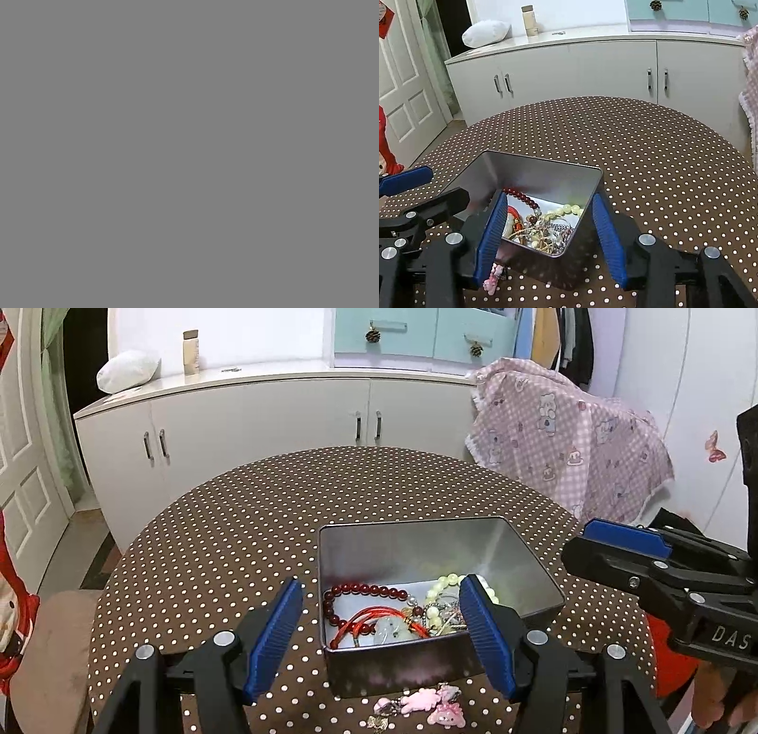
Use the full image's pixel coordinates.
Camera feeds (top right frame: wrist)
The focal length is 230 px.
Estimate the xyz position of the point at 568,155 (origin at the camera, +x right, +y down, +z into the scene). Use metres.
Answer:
(0.000, 0.002, 0.331)

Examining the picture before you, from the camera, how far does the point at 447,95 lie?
214.6cm

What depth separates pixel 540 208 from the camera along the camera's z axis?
0.252 m

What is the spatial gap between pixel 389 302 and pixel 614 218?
9.1 cm

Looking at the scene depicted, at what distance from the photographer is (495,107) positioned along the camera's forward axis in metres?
1.213

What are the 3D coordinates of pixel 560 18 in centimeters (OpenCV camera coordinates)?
(-3.2, -82.8, 122.8)

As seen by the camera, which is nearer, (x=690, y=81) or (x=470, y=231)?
(x=470, y=231)

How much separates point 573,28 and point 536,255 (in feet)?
4.413

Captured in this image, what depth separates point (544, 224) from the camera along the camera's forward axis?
0.230 meters

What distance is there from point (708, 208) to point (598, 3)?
1283 millimetres

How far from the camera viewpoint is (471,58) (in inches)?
41.70

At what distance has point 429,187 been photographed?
31.0 centimetres

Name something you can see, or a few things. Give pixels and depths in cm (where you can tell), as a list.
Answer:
- open metal tin (550, 169): 22.3 cm
- pale green bead bracelet (566, 209)
- dark red bead bracelet (526, 198)

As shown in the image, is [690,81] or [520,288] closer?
[520,288]

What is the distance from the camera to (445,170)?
1.127ft

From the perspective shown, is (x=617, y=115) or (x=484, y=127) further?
(x=484, y=127)

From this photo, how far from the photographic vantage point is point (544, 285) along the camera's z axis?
0.179 meters

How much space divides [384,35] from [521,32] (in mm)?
1223
